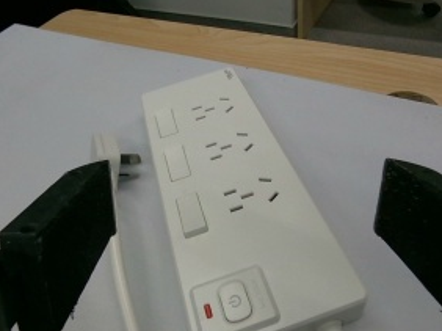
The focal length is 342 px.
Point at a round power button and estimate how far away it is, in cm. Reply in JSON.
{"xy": [235, 303], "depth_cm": 16.4}
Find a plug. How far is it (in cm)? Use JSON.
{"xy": [118, 157], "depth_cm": 24.0}
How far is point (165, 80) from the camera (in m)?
0.35
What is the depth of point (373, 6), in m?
1.58
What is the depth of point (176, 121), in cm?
26.3
